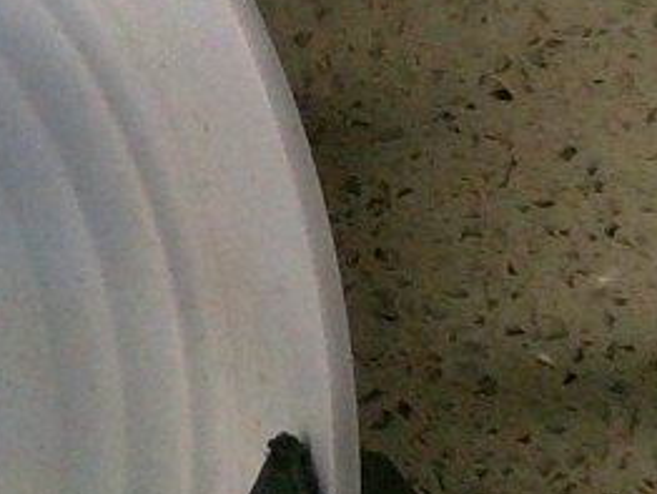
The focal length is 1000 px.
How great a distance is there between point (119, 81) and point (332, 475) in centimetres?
5.3

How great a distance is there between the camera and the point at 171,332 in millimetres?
115

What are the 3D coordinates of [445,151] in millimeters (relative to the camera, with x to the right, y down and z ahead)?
(14, -12, 127)

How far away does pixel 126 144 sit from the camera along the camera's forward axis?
115 mm

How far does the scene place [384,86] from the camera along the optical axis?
0.418 ft

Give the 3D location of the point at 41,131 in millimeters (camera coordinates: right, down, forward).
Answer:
(-35, -14, 117)

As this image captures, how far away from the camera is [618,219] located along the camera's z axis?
12.7 centimetres

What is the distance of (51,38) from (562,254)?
0.221 feet

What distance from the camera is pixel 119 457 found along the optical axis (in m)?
0.116

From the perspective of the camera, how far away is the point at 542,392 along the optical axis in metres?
0.126

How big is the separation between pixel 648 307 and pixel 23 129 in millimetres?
79

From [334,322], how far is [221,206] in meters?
0.023

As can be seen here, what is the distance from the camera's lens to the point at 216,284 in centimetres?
11.1

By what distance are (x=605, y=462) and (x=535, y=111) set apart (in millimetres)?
44

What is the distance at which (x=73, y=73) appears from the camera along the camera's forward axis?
11.6cm

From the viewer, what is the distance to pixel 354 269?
126 millimetres

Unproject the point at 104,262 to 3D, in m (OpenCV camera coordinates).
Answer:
(-0.027, 0.002, 0.117)

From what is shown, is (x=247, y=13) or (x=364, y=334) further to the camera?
(x=364, y=334)

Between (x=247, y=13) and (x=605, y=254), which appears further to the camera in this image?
(x=605, y=254)
